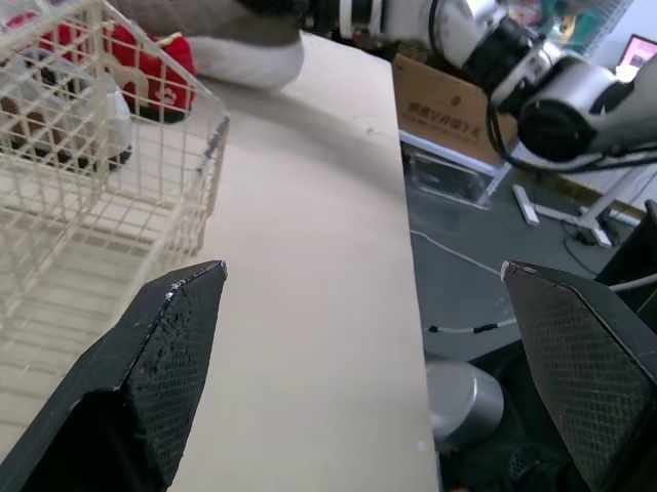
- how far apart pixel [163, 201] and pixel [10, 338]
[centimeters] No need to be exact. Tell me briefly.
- The real-world distance between pixel [163, 201] and pixel [10, 338] is approximately 13 cm.
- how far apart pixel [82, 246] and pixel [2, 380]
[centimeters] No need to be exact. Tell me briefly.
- The real-world distance between pixel [82, 246] and pixel [2, 380] is approximately 9 cm.
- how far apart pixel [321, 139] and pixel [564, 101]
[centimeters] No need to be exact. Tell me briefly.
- The real-world distance between pixel [321, 139] and pixel [564, 101] is approximately 23 cm.
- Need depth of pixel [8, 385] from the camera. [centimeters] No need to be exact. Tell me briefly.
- Seen from the camera, pixel [8, 385] lies at a depth of 19 cm.
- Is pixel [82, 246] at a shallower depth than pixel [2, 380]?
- No.
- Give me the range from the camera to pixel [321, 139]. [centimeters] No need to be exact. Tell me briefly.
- Seen from the camera, pixel [321, 139] lies at a depth of 43 cm.
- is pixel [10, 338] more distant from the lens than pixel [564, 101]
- No.
